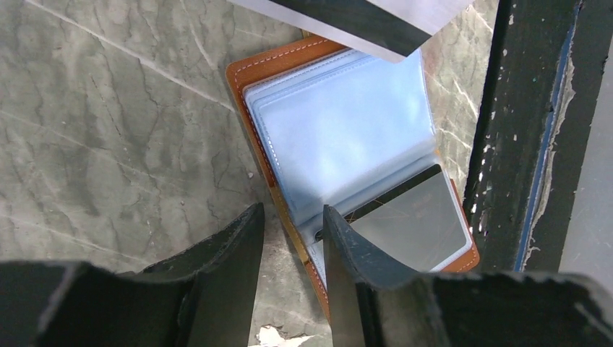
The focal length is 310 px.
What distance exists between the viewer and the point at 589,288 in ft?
0.107

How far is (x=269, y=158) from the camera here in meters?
0.142

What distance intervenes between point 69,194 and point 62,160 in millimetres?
14

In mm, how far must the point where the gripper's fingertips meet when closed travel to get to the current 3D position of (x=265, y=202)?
15

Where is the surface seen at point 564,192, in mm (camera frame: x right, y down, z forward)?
(210, 14, 250)

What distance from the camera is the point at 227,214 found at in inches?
5.81

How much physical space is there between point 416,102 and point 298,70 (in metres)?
0.067

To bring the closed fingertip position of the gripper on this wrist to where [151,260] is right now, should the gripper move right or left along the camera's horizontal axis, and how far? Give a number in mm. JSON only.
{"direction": "left", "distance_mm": 62}

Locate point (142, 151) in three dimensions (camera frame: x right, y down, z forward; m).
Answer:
(-0.068, -0.010, 0.129)

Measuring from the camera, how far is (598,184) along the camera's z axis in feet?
0.893

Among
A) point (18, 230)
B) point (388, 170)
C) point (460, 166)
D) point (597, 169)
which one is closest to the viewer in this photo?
point (18, 230)

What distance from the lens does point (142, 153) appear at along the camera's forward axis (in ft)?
0.423

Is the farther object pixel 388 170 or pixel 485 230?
pixel 485 230

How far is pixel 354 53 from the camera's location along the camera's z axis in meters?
0.147

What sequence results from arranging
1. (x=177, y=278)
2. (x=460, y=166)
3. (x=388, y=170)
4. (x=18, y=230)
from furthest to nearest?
1. (x=460, y=166)
2. (x=388, y=170)
3. (x=18, y=230)
4. (x=177, y=278)

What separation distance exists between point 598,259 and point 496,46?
244 mm

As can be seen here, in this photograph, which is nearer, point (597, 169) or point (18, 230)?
point (18, 230)

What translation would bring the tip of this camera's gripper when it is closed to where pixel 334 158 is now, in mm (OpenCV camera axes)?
(20, -26, 3)

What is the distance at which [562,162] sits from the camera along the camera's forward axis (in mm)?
242

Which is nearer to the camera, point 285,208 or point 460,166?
point 285,208

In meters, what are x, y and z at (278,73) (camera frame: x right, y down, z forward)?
(-0.012, -0.046, 0.140)

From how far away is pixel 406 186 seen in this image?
0.170 meters

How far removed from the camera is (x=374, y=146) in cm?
15.9

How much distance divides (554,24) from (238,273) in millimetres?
266

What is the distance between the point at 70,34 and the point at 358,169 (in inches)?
5.16

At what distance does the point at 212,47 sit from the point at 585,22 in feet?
0.876

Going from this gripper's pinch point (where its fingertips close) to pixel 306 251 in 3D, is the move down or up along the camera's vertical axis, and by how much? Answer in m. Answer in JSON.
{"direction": "down", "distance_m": 0.021}
